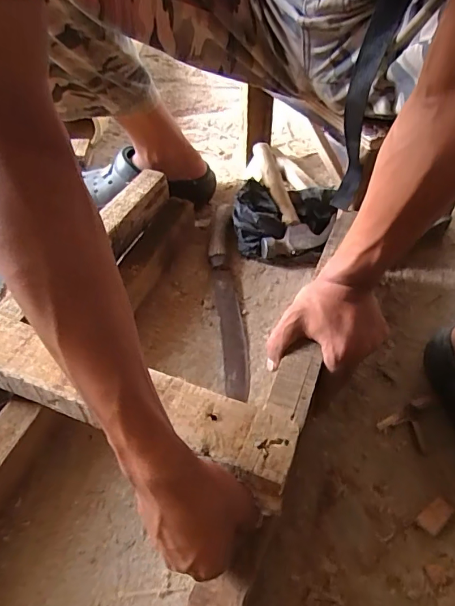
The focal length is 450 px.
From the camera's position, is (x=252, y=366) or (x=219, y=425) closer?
(x=219, y=425)

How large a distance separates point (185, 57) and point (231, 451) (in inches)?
17.51

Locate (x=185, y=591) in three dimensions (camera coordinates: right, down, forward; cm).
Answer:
(-3.9, 27.0, 42.3)

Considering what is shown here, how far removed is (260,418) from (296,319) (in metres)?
0.11

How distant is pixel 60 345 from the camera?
11.14 inches

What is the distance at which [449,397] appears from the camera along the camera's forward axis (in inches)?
20.55

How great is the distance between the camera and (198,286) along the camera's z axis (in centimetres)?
67.9

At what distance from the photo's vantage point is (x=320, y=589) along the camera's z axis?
1.383 ft

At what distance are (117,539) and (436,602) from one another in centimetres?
30.6

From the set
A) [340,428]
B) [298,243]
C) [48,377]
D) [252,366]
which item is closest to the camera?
[48,377]

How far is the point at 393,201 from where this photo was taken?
0.34 meters

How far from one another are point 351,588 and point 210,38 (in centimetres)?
58.7

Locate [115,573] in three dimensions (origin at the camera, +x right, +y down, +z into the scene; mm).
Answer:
(-108, 260, 435)

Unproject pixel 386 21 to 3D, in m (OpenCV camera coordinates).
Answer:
(0.141, -0.250, 0.402)

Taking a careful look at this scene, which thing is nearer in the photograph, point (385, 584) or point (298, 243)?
point (385, 584)

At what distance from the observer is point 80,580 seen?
432 mm

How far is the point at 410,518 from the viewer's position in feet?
1.51

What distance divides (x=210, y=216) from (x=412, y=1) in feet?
1.44

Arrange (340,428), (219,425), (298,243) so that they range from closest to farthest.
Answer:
1. (219,425)
2. (340,428)
3. (298,243)

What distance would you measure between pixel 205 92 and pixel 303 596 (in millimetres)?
1104

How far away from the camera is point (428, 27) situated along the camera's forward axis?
0.37 meters

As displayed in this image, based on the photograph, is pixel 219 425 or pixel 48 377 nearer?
pixel 219 425

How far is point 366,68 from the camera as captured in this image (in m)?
0.43
